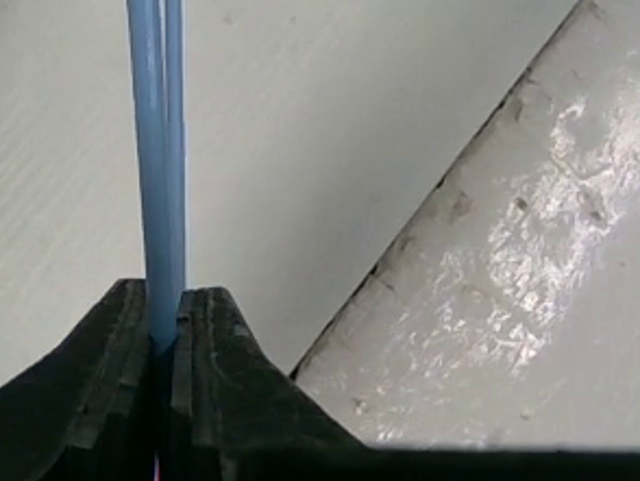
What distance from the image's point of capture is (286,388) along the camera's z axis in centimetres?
9.4

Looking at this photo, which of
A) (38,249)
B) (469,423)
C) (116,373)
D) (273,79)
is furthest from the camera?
(469,423)

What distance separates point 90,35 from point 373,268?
0.143 metres

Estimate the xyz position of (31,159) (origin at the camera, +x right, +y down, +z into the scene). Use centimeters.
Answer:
(-10.1, -2.8, 28.9)

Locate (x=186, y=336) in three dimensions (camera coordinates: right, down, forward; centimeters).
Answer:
(-1.8, 1.3, 11.3)

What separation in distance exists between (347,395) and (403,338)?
3.2cm

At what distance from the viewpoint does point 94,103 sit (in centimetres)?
29.4

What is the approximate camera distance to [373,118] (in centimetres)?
33.5

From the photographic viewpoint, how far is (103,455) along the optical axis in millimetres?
82

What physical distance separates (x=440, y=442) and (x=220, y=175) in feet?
0.485

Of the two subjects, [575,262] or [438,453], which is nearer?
[438,453]

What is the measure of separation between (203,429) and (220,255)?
24.0 cm

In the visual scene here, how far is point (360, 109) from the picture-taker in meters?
0.332

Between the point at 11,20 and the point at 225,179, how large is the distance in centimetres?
9.5

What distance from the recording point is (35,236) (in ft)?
0.962

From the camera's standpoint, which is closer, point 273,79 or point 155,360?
point 155,360

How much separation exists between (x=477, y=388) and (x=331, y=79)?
0.144 m

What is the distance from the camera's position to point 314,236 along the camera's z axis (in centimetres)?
33.3

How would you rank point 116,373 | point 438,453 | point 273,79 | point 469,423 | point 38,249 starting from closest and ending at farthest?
point 438,453 → point 116,373 → point 38,249 → point 273,79 → point 469,423

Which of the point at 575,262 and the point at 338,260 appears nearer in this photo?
the point at 338,260

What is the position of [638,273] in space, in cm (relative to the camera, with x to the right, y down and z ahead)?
(13.7, 1.4, 39.2)

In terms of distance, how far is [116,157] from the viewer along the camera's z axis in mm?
300

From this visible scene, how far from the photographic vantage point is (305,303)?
336 mm
